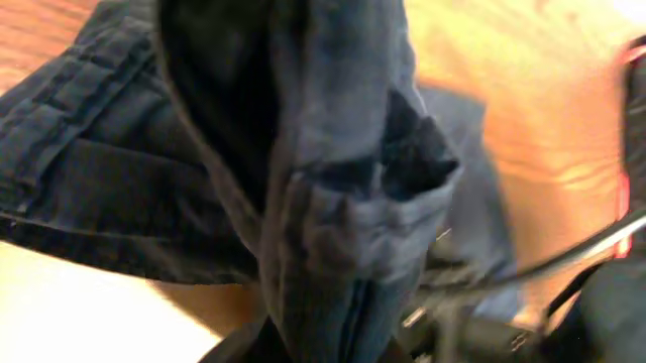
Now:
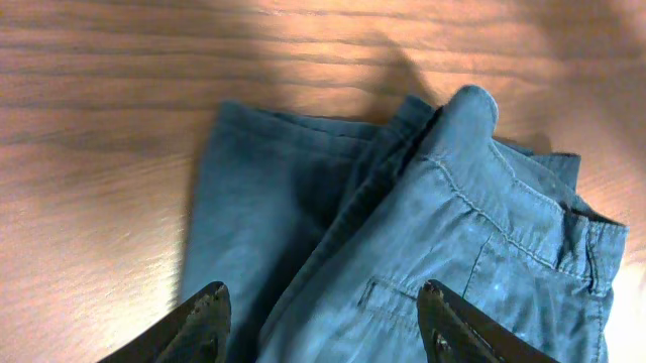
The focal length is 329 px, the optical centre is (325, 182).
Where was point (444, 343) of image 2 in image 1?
on the gripper
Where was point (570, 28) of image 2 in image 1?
[516, 146]
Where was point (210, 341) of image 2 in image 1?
on the gripper
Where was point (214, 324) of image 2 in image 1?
on the gripper
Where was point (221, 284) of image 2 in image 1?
on the gripper
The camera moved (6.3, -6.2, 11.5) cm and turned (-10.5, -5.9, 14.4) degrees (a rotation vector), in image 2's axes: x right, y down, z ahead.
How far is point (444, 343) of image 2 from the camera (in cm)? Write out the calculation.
Match in image 1: it moves with the camera, so can't triangulate
Depth ≈ 7.9 cm
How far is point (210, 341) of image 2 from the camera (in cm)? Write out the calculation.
Match in image 1: it moves with the camera, so can't triangulate
Depth ≈ 8.1 cm
